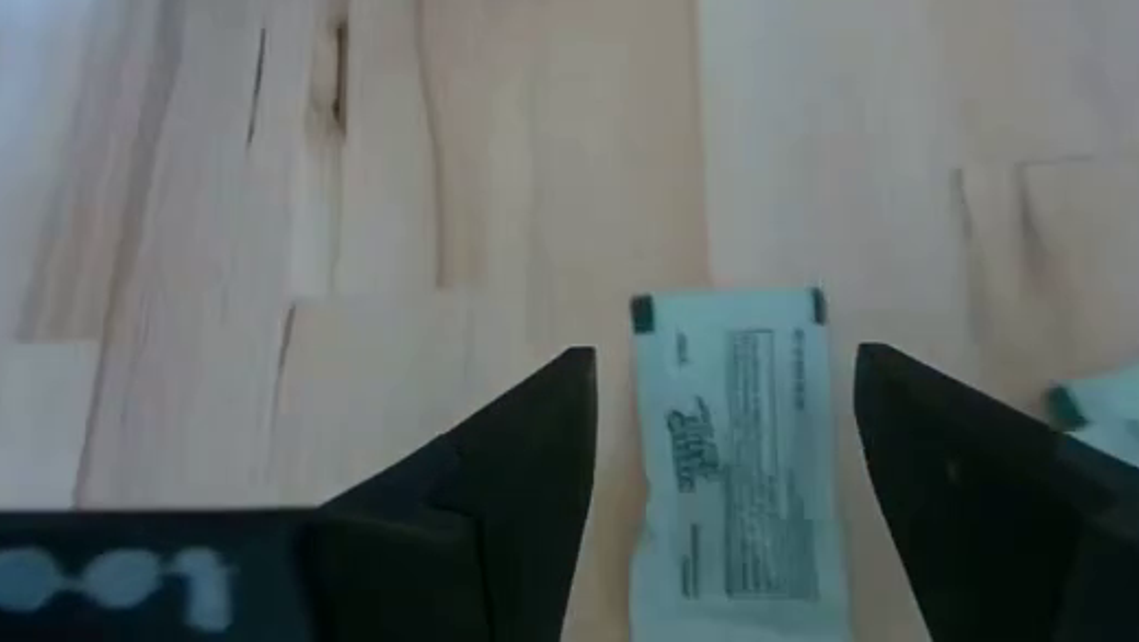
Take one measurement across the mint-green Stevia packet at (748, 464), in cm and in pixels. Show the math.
Actual span ≈ 3.1 cm
Endpoints: (645, 464), (833, 464)
Span in pixels = 833 − 645 = 188 px
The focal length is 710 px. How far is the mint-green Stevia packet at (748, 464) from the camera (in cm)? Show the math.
Distance from the camera = focal length × actual span ÷ span in pixels = 710 × 3.1 ÷ 188 = 11.7 cm
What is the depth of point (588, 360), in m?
0.101
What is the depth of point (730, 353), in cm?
12.1
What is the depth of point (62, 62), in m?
0.169
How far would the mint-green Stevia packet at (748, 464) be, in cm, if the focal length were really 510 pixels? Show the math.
Distance from the camera = focal length × actual span ÷ span in pixels = 510 × 3.1 ÷ 188 = 8.4 cm
